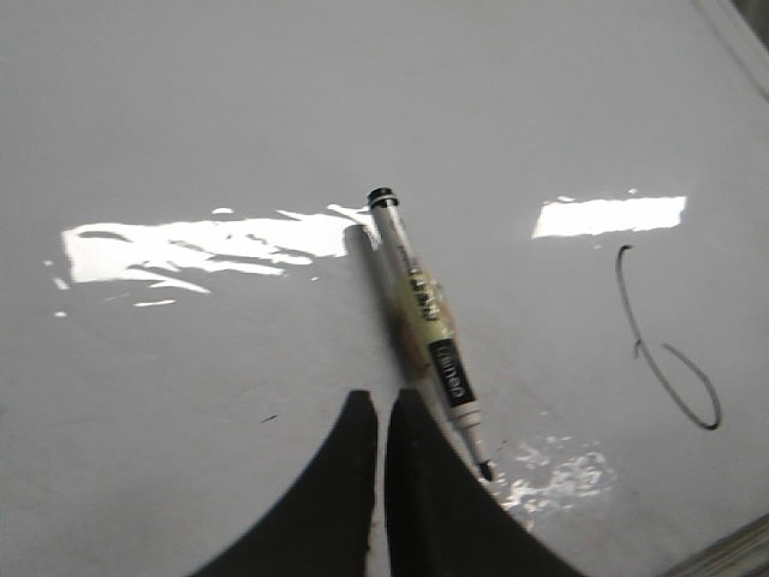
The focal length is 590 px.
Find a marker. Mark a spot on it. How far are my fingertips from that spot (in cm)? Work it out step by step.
Where the fingertips would meet: at (383, 432), depth ≈ 11.6 cm
Marker: at (421, 299), depth ≈ 25.9 cm
Ahead = object depth - fingertip depth = 25.9 - 11.6 = 14.3 cm
Right of the fingertips ≈ 1.6 cm
Down from the fingertips ≈ -1.8 cm
Distance = √(ahead² + right² + down²) = √(14.3² + 1.6² + (-1.8)²) = 14.5 cm
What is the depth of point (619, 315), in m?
0.33
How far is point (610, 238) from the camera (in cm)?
35.2
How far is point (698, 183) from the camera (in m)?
0.42
